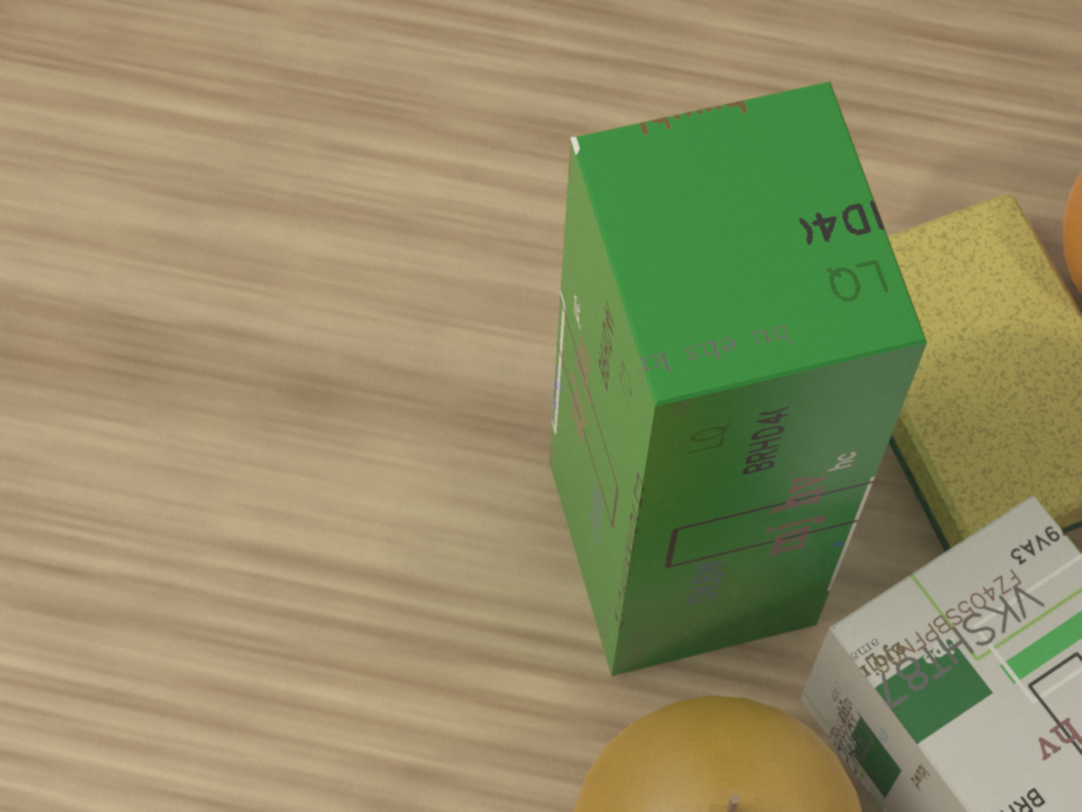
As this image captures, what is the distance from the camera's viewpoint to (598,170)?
565 millimetres

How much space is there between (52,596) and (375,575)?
0.331 feet

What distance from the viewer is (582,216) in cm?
58.0

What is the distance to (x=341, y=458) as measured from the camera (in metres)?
0.751

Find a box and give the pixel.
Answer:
(722, 370)

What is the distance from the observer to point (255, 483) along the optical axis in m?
0.747

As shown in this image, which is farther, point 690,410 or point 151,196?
point 151,196

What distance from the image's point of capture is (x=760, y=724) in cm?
64.6

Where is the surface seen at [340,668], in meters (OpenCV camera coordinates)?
(-0.062, 0.081, 0.722)

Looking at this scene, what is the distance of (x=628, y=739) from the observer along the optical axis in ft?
2.141

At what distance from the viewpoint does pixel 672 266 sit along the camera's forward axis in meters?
0.554

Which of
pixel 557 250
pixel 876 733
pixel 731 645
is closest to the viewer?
pixel 876 733

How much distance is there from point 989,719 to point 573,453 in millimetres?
143

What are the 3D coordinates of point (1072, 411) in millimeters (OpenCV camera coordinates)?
(168, 2, 737)

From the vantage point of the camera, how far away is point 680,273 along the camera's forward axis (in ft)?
1.816

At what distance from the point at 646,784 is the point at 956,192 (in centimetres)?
26.5

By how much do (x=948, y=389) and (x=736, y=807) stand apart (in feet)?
0.589

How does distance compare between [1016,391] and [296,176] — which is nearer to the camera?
[1016,391]
